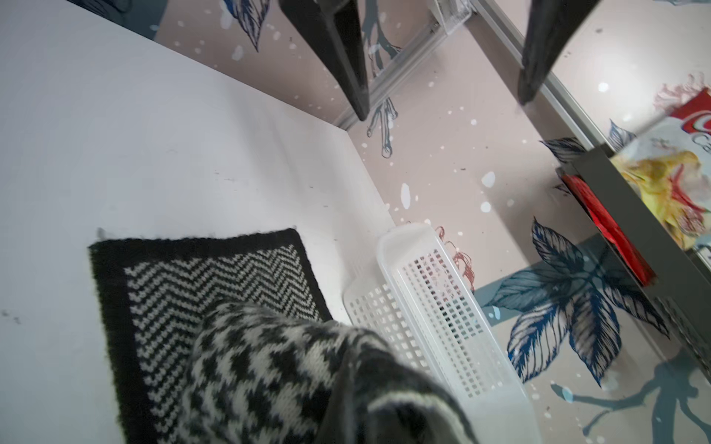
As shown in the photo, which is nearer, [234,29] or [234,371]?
[234,371]

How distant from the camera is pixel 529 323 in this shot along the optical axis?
0.568 meters

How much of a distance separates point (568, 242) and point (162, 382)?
0.685 meters

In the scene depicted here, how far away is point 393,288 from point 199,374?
7.32 inches

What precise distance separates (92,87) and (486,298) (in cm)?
74.0

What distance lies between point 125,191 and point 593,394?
2.768 ft

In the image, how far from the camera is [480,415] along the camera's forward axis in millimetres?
440

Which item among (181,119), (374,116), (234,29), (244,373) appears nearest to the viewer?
(244,373)

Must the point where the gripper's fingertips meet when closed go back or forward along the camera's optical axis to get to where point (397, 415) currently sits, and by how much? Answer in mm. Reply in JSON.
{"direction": "back", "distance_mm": 31}

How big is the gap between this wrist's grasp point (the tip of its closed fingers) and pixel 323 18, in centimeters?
13.6

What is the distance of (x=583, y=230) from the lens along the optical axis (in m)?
0.512

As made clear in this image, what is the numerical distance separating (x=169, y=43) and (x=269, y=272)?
37.2 cm

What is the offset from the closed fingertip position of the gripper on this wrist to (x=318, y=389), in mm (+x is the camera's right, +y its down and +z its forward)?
(-17, 18, 14)

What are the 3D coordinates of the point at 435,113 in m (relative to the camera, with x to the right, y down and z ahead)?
(0.206, -0.256, 0.637)

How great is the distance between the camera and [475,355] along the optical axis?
0.467m

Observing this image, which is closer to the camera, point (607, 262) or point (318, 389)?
point (318, 389)

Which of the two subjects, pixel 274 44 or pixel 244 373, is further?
pixel 274 44

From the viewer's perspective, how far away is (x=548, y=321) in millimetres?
551

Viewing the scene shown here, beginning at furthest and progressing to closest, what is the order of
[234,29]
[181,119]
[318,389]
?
[234,29], [181,119], [318,389]

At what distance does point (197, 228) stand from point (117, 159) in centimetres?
8.4

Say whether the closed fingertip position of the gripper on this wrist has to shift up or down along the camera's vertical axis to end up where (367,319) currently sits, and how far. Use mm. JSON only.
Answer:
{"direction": "down", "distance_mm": 68}

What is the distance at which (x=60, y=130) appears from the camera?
19.9cm

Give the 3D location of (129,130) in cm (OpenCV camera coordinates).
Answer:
(-21.9, -8.1, 24.1)

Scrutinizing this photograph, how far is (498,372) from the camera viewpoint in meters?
0.454

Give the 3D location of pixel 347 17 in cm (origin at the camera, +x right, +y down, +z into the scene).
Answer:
(-0.4, -9.4, 12.3)

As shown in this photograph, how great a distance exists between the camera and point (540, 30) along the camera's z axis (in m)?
0.117

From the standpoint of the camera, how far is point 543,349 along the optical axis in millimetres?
557
